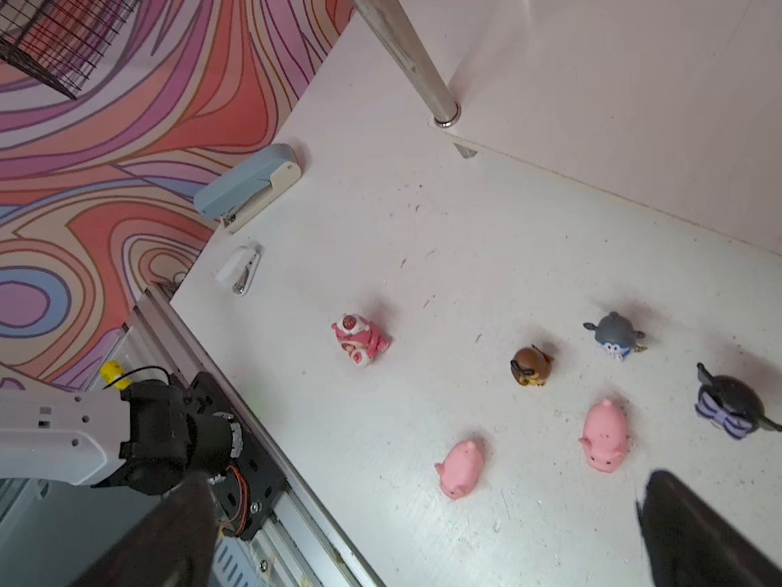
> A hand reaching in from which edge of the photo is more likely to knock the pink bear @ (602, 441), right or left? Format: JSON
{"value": "right"}
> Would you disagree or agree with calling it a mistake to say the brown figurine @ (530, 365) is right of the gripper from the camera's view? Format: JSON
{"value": "disagree"}
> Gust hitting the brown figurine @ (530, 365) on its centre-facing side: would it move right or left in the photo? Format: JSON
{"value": "right"}
